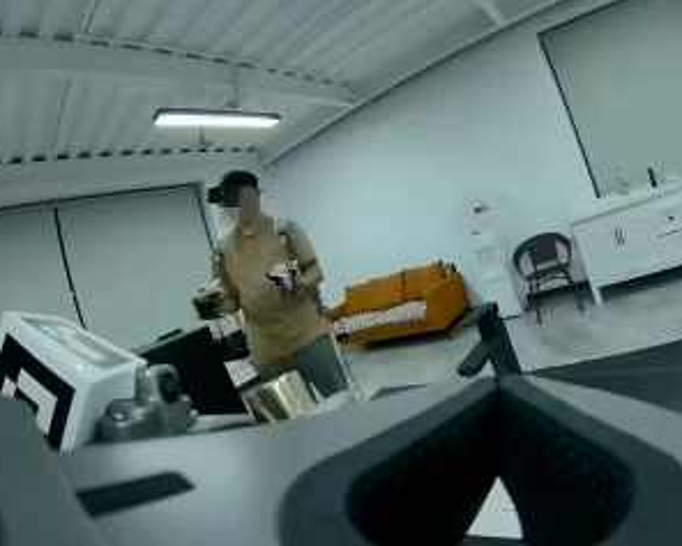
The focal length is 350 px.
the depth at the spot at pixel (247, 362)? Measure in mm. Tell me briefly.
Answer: Looking through the camera, the spot at pixel (247, 362) is about 4676 millimetres away.
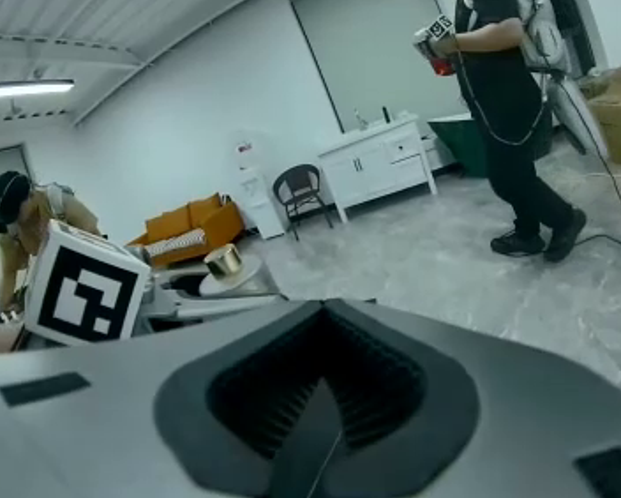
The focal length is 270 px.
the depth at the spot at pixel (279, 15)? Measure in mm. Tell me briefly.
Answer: Looking through the camera, the spot at pixel (279, 15) is about 2226 millimetres away.
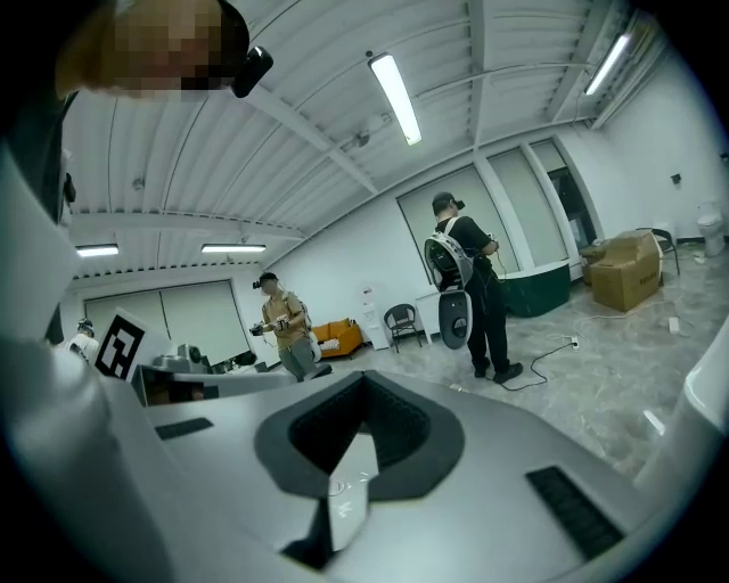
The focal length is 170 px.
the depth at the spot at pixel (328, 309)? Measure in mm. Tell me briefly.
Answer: Looking through the camera, the spot at pixel (328, 309) is about 3827 millimetres away.
